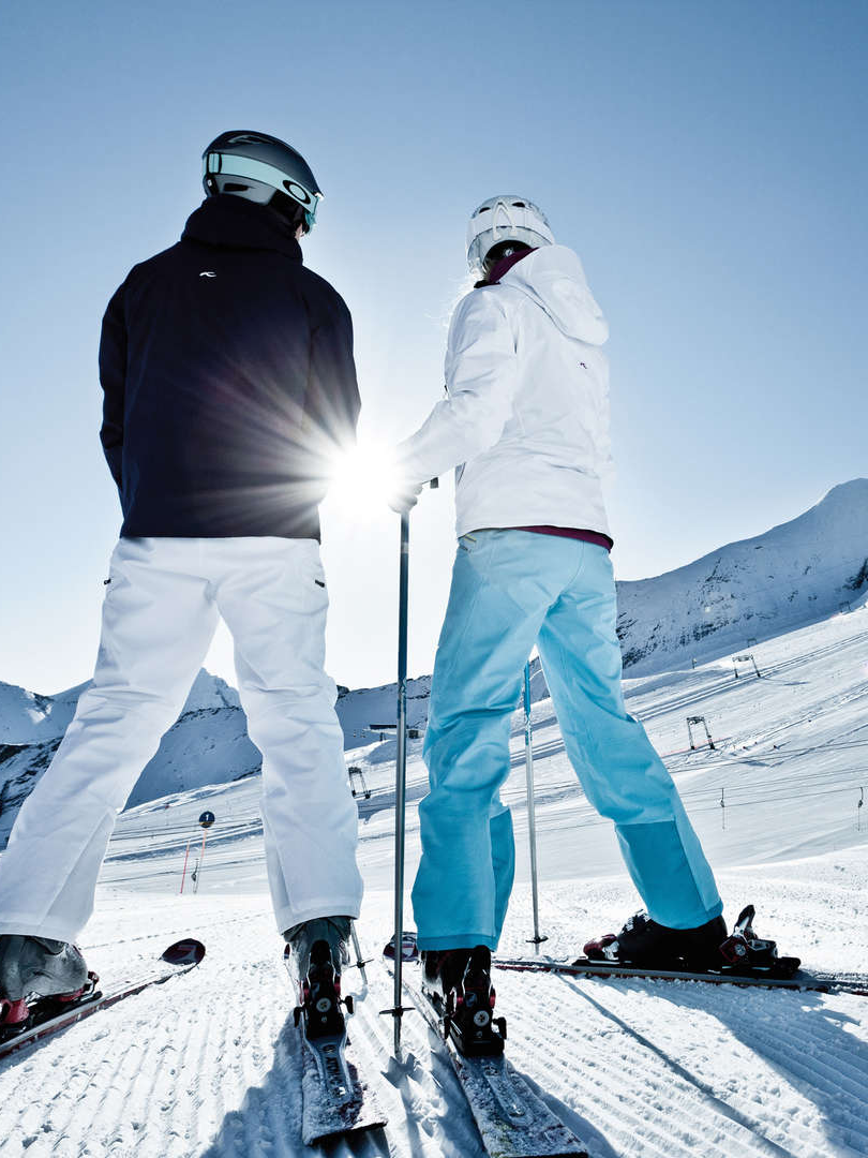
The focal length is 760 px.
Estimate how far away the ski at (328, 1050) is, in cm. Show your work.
Endpoints: (314, 942), (363, 1130)
Actual size: about 32.9 cm
Apparent size = sqrt((363 - 314)^2 + (1130 - 942)^2) = 194 px
Depth = focal length * actual size / apparent size = 760 * 32.9 / 194 = 128.9 cm
